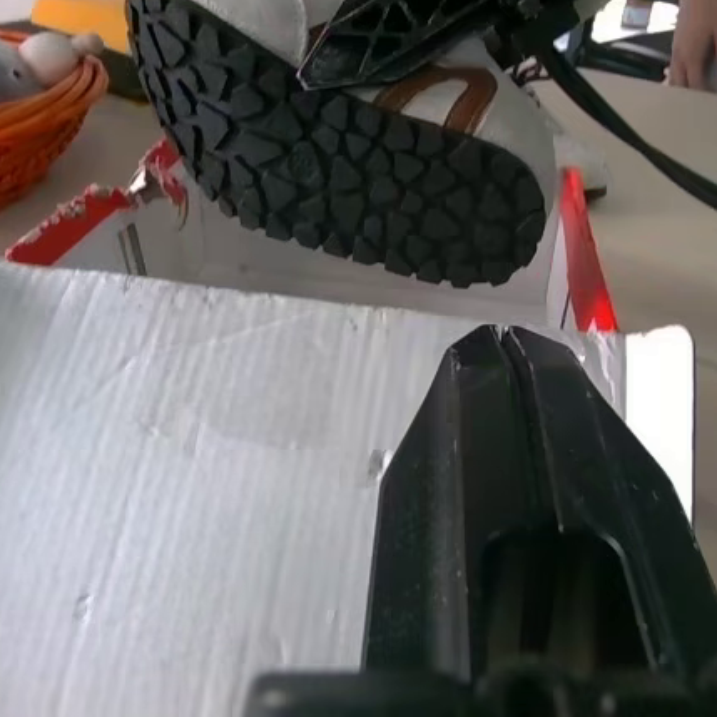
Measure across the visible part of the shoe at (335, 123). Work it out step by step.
Real size ≈ 12.7 cm
Endpoints: (135, 59), (555, 195)
Size in pixels = sqrt((555 - 135)^2 + (195 - 59)^2) = 441 px
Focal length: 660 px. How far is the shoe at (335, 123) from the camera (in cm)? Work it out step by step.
Distance from the camera = focal length * real size / size in pixels = 660 * 12.7 / 441 = 19.0 cm
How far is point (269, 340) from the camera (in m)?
0.138
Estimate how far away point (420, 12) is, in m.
0.166
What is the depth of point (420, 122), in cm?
16.9
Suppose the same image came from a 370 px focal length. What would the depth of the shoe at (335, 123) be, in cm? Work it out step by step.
Distance from the camera = focal length * real size / size in pixels = 370 * 12.7 / 441 = 10.7 cm
